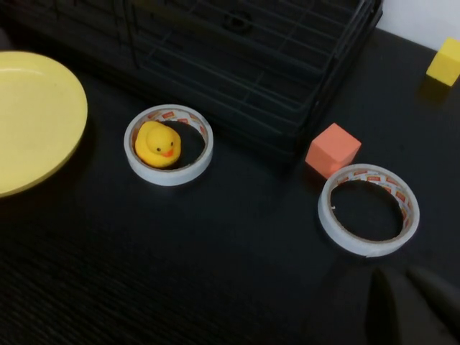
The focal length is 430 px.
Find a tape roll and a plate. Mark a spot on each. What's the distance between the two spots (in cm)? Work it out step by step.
Tape roll: pixel (372, 174), depth ≈ 45.2 cm
Plate: pixel (44, 106), depth ≈ 48.5 cm
Offset in the image plane ≈ 36.0 cm
Depth offset = 48.5 - 45.2 = 3.3 cm
Total distance = √(offset in the image plane² + depth offset²) = √(36.0² + 3.3²) = 36.2 cm
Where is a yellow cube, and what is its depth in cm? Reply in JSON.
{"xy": [444, 67], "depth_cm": 53.1}
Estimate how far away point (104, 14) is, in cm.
55.2
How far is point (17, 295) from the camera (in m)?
0.39
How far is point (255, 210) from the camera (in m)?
0.44
